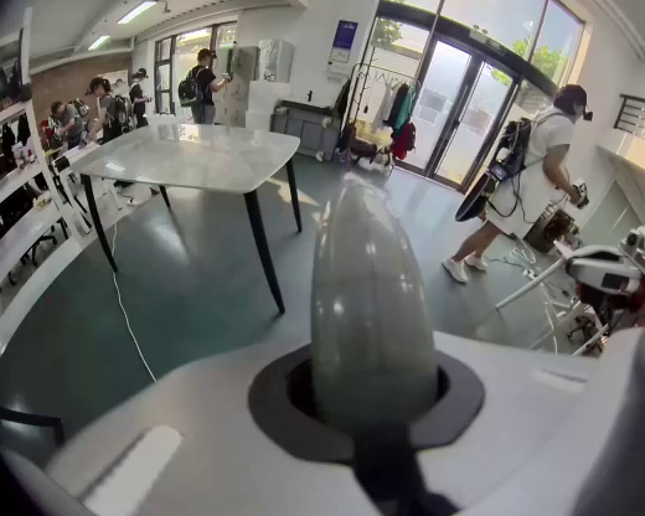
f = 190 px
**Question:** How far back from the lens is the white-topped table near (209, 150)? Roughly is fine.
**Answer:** 60cm.

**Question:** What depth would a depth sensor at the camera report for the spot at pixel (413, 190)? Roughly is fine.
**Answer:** 237cm.

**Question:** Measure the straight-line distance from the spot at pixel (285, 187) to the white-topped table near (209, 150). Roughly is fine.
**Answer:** 127cm.

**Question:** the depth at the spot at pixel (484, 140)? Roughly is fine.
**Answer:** 199cm.

